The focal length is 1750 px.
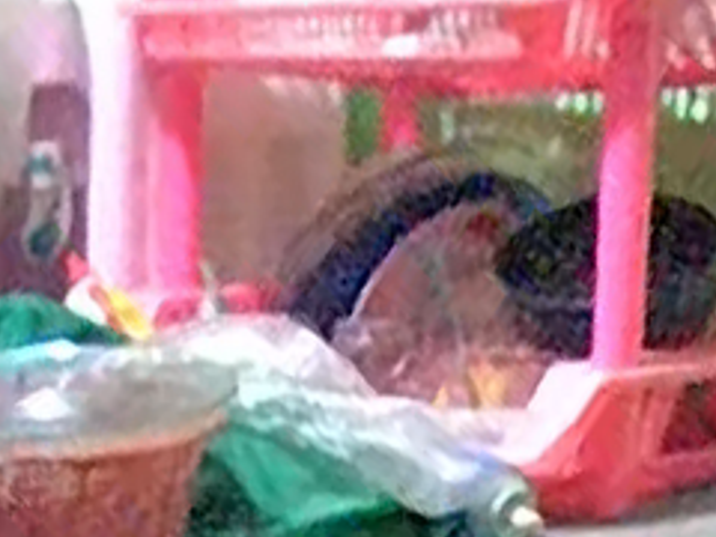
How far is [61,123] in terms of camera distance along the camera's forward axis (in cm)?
131.6

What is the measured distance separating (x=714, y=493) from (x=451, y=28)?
0.328m

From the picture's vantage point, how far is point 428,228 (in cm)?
123.4

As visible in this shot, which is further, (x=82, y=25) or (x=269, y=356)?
(x=82, y=25)

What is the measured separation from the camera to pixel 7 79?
4.180ft

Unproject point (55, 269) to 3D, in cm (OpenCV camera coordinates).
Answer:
(-23.6, 0.1, 136.6)

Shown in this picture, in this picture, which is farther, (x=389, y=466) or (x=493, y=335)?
(x=493, y=335)

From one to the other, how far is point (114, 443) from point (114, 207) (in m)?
0.515

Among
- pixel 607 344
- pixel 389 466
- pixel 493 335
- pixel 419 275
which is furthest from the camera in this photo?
pixel 419 275

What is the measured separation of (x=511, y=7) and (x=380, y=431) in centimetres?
25.5

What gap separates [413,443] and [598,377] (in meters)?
0.154

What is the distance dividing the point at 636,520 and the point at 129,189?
45.3 cm

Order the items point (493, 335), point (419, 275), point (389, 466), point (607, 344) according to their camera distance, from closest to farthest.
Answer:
point (389, 466) → point (607, 344) → point (493, 335) → point (419, 275)

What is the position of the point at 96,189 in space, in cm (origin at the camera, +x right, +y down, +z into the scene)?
(-18.9, -5.7, 127.1)

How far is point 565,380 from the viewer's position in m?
0.993

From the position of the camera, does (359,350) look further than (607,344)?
Yes

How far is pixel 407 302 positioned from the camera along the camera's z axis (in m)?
1.209

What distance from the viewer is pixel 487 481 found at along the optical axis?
0.921 metres

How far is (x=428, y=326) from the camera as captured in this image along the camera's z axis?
1190 millimetres

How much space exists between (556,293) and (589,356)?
114 millimetres

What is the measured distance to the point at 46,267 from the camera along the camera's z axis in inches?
53.75

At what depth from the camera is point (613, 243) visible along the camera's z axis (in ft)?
3.251

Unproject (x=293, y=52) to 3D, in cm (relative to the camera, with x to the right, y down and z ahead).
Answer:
(-4.3, -14.4, 116.9)
